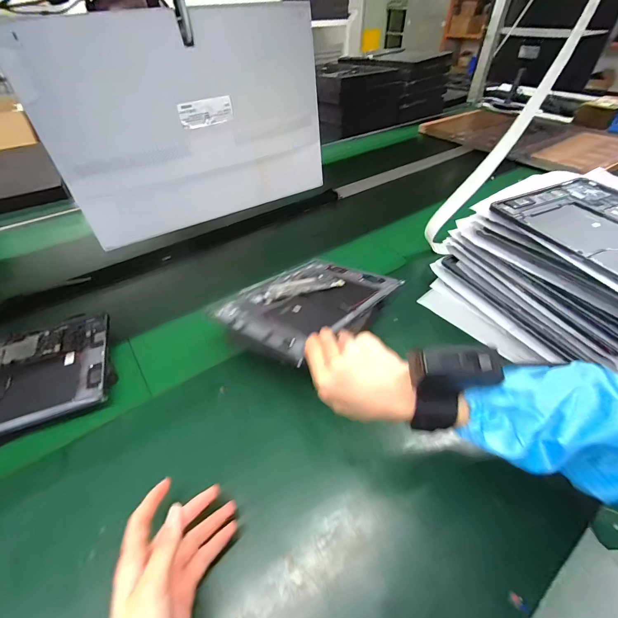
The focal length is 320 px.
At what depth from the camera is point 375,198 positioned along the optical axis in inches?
37.94

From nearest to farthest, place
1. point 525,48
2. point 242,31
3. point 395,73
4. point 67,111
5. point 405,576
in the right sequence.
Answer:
point 405,576 < point 67,111 < point 242,31 < point 395,73 < point 525,48

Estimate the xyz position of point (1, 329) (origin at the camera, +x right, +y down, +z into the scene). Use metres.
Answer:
(-0.561, 0.037, 0.578)

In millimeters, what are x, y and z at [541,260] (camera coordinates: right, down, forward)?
(288, -60, 393)

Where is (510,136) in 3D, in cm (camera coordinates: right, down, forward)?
(30.1, -25.6, 47.1)

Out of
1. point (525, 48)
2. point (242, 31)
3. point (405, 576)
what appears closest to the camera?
point (405, 576)

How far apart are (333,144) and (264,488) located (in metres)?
1.15

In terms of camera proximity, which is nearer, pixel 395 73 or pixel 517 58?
pixel 395 73

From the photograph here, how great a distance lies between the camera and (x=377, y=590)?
10.86 inches

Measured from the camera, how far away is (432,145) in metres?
1.15

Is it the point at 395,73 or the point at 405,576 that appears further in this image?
the point at 395,73

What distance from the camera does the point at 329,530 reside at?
305 millimetres

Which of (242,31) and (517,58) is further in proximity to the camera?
(517,58)

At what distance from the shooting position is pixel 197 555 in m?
0.27

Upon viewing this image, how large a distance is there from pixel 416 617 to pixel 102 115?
0.69 metres

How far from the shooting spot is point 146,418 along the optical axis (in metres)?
0.39

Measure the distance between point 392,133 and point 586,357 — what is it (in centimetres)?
105.3

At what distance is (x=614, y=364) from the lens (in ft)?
1.18

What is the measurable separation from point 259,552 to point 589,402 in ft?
1.01

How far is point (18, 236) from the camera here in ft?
2.63

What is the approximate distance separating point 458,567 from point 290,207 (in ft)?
2.39

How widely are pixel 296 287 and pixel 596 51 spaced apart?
1.48 metres

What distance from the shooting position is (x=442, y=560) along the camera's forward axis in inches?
11.58
